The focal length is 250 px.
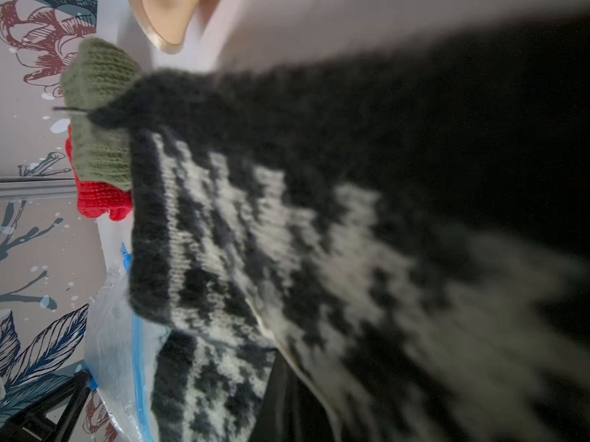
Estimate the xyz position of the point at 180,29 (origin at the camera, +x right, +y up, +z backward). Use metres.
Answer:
(-0.052, 0.082, -0.111)

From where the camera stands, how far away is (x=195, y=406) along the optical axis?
120mm

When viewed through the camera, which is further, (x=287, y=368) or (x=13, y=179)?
(x=13, y=179)

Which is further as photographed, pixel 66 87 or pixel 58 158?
pixel 58 158

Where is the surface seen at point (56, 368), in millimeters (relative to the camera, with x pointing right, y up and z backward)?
(-620, -358, -626)

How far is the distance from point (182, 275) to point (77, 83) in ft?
0.70

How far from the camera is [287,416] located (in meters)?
0.07

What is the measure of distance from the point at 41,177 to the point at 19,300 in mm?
307

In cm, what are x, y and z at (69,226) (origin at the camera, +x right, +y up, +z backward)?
(-66.9, -1.4, -71.2)

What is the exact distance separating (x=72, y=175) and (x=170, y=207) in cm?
88.1

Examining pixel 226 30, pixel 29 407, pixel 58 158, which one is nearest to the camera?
pixel 226 30

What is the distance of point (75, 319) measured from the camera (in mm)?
670

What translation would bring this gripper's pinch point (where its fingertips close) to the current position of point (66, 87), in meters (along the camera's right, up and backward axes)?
(-0.211, 0.166, -0.127)

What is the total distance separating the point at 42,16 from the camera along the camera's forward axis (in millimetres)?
340

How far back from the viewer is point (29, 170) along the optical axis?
2.057 ft

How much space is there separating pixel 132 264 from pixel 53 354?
840 millimetres

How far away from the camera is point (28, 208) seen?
664 mm

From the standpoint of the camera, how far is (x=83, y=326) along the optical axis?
2.222 feet

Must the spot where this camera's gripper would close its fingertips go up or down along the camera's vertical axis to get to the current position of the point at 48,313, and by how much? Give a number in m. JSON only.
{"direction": "down", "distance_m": 0.179}

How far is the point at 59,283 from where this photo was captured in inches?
26.28

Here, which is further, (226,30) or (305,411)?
(226,30)

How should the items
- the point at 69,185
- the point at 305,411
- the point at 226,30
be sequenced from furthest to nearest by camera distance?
the point at 69,185 → the point at 226,30 → the point at 305,411

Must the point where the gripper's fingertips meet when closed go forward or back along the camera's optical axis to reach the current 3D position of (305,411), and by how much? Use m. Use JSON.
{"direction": "back", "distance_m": 0.030}

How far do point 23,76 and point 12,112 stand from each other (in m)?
0.11

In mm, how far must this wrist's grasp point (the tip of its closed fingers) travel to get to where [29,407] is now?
437

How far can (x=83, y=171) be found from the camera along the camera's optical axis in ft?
0.74

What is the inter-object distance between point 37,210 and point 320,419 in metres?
0.96
